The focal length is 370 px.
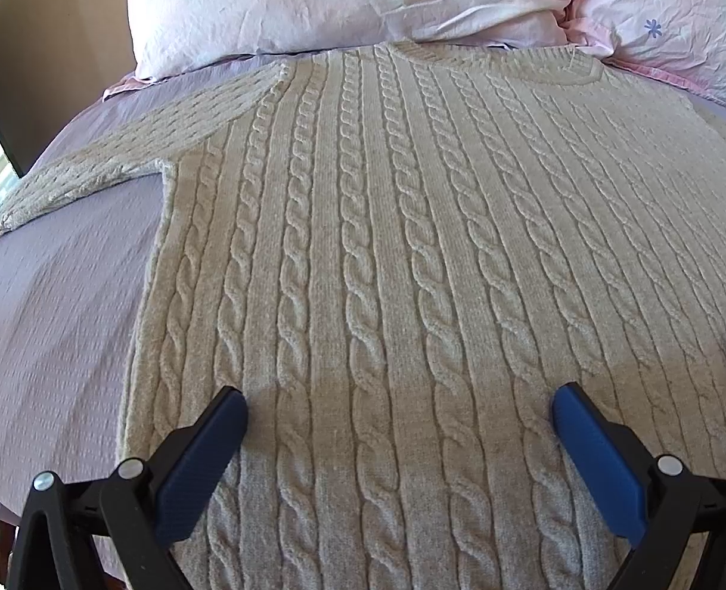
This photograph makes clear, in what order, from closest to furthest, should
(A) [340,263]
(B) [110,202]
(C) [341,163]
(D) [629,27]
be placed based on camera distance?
1. (A) [340,263]
2. (C) [341,163]
3. (B) [110,202]
4. (D) [629,27]

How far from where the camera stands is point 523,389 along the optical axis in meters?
0.109

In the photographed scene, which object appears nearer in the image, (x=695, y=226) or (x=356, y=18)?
(x=695, y=226)

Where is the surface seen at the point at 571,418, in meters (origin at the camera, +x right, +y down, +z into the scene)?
(0.059, 0.036, 0.089)

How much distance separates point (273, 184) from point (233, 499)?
0.146 metres

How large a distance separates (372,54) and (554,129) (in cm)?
18.0

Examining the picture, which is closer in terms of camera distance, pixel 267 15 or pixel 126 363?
pixel 126 363

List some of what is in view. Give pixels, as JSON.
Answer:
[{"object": "lilac bed sheet", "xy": [34, 330]}, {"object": "beige cable-knit sweater", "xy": [404, 270]}]

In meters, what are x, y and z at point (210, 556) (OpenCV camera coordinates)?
(-0.052, 0.083, 0.087)

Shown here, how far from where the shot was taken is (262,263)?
150 mm

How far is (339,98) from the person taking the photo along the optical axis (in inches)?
9.19

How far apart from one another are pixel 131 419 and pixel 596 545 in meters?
0.165

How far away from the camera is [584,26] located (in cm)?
26.8

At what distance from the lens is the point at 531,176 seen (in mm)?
168

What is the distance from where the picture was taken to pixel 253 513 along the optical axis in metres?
0.096

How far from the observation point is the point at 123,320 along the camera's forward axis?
147 mm

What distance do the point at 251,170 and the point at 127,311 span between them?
0.328 ft

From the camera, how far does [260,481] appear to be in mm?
102
